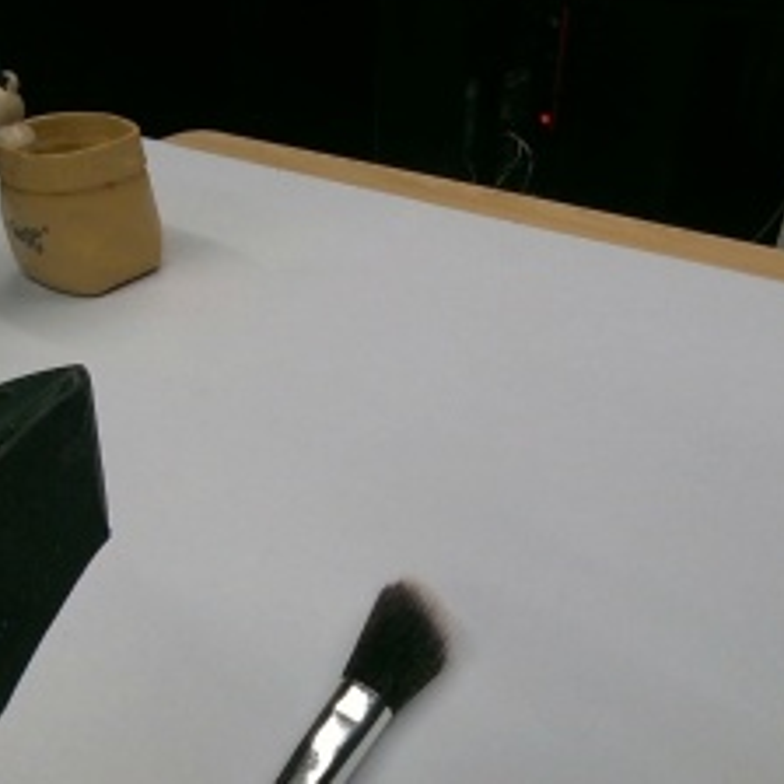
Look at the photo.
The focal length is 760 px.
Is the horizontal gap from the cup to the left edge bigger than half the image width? no
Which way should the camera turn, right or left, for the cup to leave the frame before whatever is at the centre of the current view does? right
